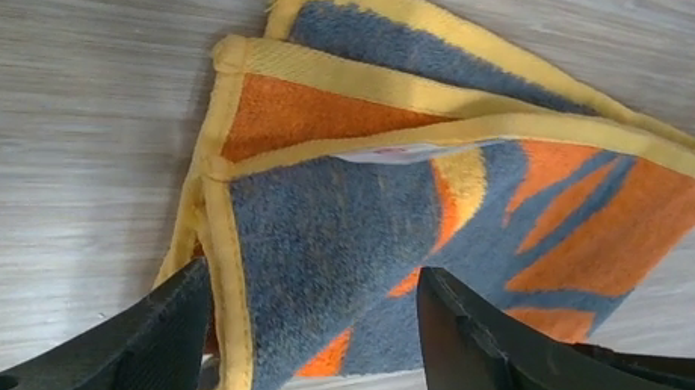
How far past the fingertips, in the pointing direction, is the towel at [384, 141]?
4.1cm
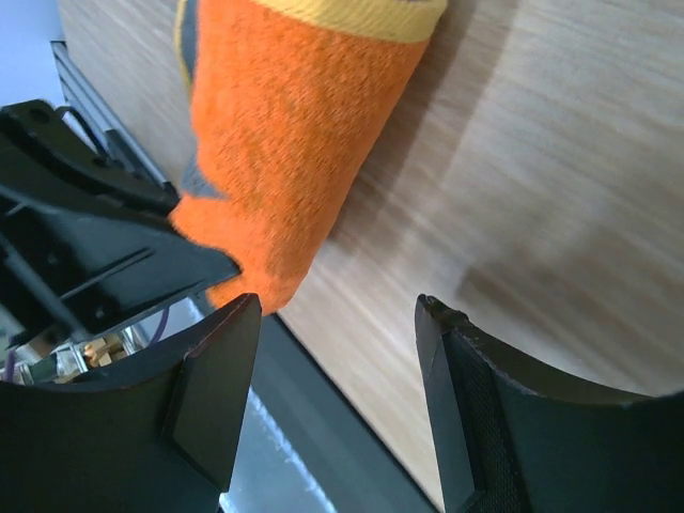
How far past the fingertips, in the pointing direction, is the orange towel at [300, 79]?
2.2cm
